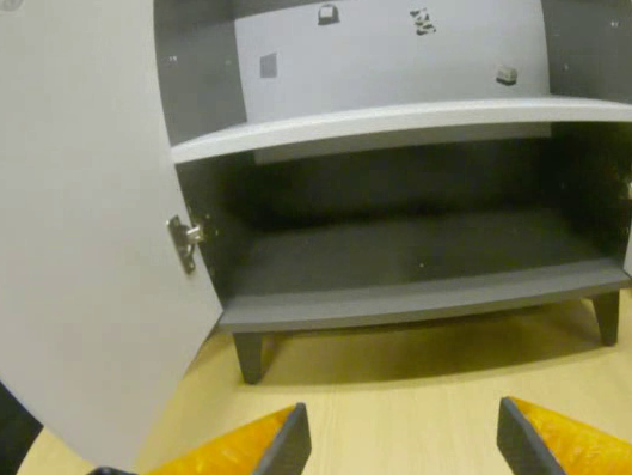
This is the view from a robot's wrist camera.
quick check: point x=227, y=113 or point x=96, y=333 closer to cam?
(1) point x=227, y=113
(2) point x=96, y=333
(2) point x=96, y=333
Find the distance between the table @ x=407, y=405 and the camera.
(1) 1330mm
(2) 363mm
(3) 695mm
(2) 363mm
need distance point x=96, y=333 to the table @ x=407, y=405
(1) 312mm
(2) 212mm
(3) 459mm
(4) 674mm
(1) 312mm
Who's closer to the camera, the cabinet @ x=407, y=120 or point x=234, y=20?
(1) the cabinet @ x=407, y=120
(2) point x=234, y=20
(1) the cabinet @ x=407, y=120
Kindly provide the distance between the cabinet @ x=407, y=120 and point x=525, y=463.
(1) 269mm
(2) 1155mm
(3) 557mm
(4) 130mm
(1) 269mm
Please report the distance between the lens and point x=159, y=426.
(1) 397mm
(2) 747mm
(1) 397mm
